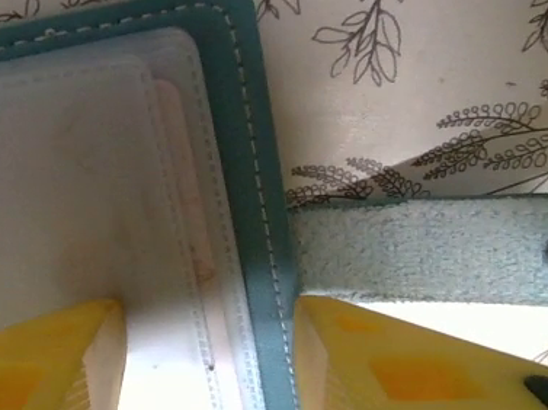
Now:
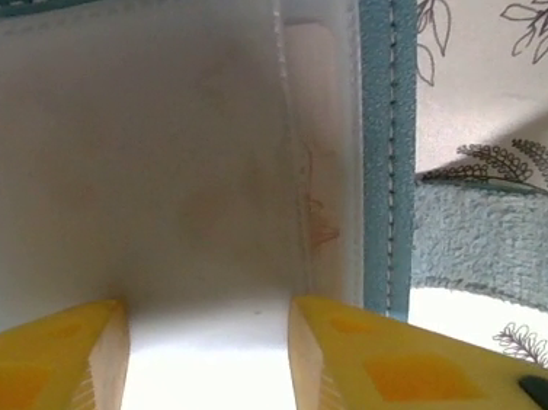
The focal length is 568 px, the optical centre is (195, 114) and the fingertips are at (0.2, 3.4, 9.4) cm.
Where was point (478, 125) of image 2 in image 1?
[308, 146]
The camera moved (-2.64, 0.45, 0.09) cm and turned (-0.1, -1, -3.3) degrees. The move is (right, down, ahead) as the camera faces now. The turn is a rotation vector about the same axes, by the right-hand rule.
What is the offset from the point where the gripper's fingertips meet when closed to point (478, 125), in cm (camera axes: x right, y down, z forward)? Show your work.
Same point in image 1: (308, 146)
Lens distortion: small
With the camera's turn undone = (308, 146) rotated by (0.1, 1, 3.3) degrees = (316, 152)
Parallax in x = 316 - 478 = -162 px
Pixels from centre = 316 - 195 = 121 px
Depth = (focal length · move right - pixels from centre · move ahead) / parallax = (568 · (-2.64) - 121 · 0.09) / (-162) = (-1499.52 - 10.89) / (-162) = -1510.41 / (-162) = 9.3 cm
Right of the camera = (x - centre x) · depth / focal length = (478 - 195) · 9.3 / 568 = 4.6 cm
Down from the camera = (y - centre y) · depth / focal length = (125 - 114) · 9.3 / 568 = 0.2 cm
Offset = (right, down, depth) - fingertips = (4.6, 0.2, 9.3) - (0.2, 3.4, 9.4) = (4.4, -3.2, -0.1) cm
Is that point where the fingertips would close? no
